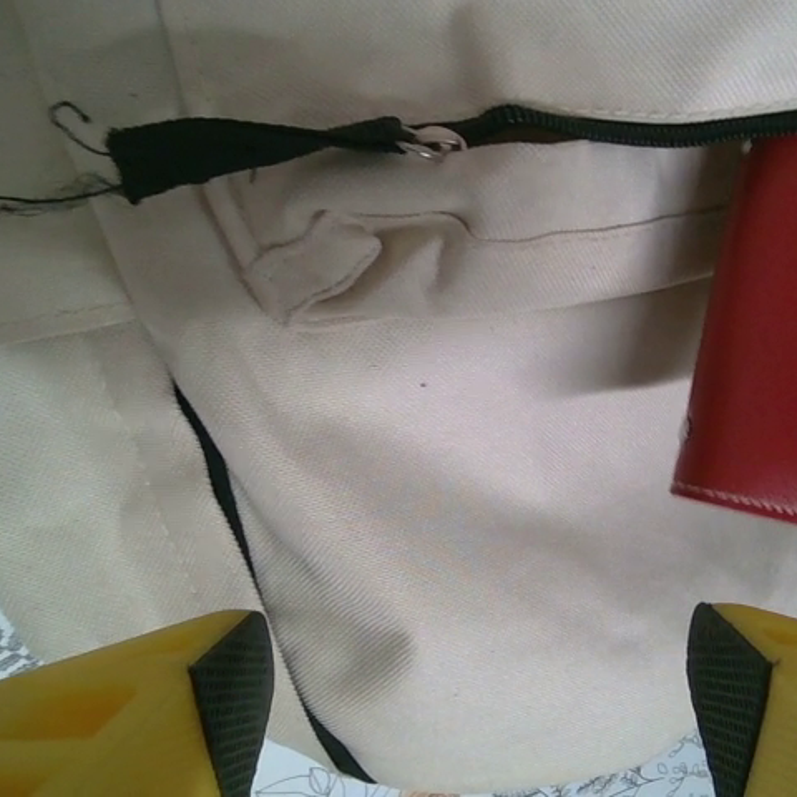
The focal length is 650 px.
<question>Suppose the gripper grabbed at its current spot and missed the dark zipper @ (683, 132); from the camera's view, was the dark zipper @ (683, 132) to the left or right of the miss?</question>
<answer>right</answer>
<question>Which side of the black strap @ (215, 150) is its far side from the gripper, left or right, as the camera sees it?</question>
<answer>left</answer>
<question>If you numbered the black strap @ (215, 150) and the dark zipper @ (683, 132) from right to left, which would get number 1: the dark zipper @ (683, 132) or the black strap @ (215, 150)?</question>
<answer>the dark zipper</answer>
